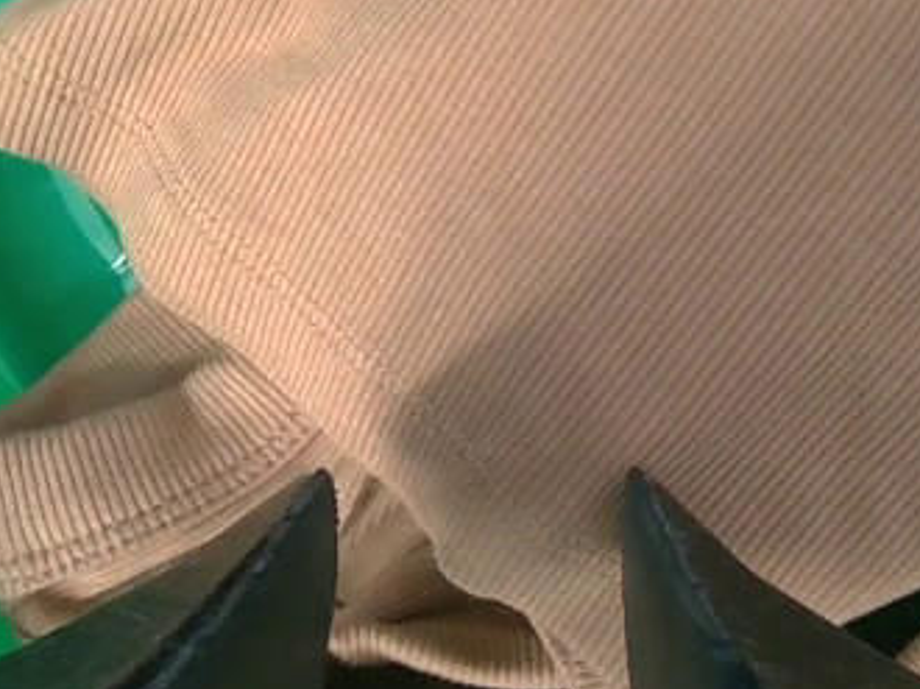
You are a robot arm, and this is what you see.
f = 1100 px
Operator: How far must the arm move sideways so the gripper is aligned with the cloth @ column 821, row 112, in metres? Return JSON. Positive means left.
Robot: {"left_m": -0.042}
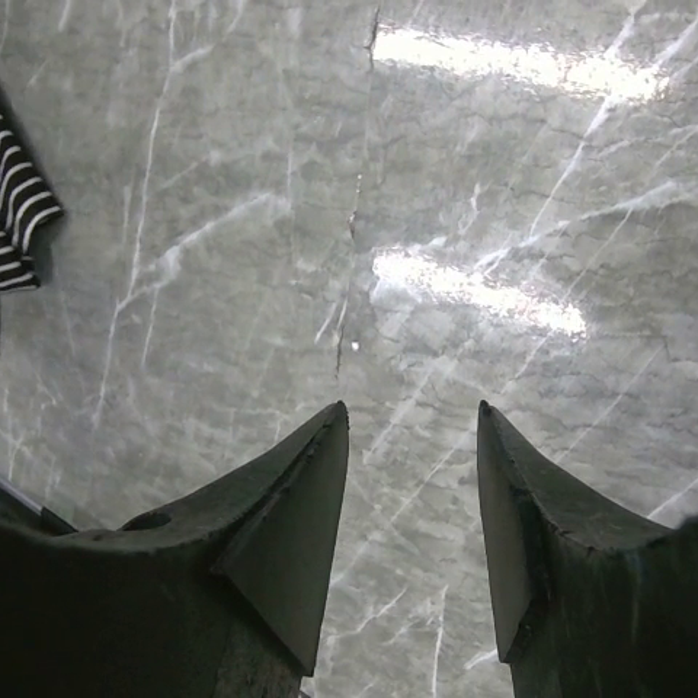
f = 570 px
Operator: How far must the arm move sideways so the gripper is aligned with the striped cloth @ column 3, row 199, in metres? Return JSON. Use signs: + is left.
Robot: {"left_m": 0.259}
